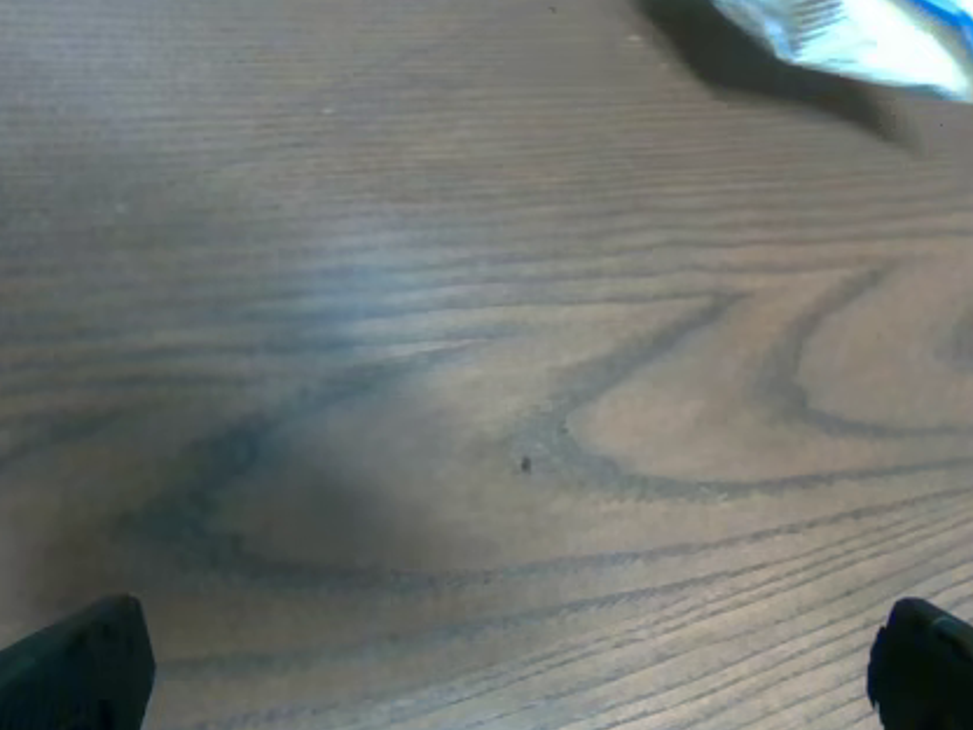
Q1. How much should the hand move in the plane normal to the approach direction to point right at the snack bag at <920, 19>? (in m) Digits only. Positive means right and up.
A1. [0.149, 0.067]

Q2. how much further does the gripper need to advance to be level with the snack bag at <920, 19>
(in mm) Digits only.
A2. 230

